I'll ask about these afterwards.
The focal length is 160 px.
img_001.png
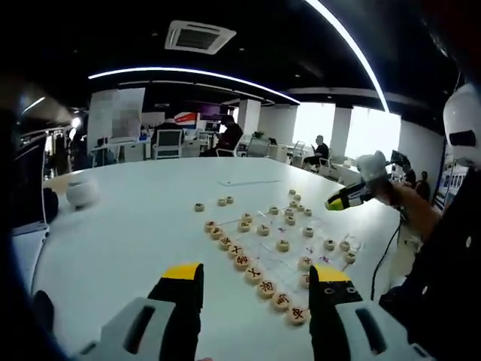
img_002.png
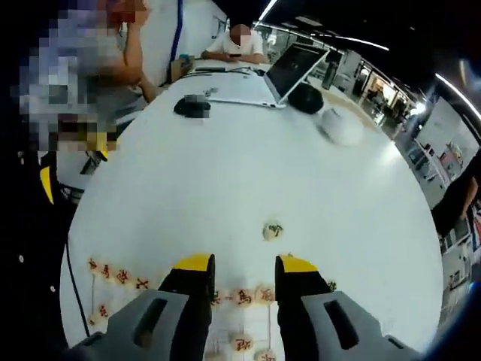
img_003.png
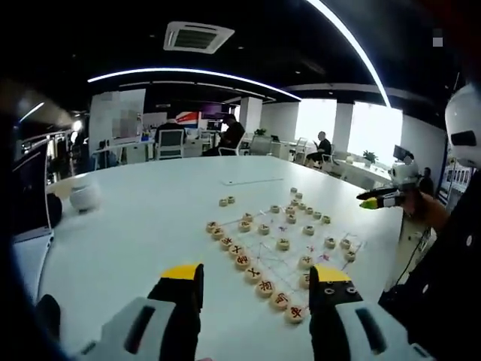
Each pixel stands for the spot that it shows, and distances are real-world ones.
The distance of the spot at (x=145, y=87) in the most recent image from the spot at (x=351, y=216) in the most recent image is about 5.81 meters.
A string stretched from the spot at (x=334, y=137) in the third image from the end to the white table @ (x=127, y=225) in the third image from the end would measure 5.05 meters.
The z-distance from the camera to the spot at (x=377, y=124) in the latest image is 2.95 meters.
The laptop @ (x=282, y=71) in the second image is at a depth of 0.48 meters.
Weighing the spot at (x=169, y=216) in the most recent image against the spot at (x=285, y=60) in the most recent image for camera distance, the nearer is the spot at (x=169, y=216) in the most recent image.
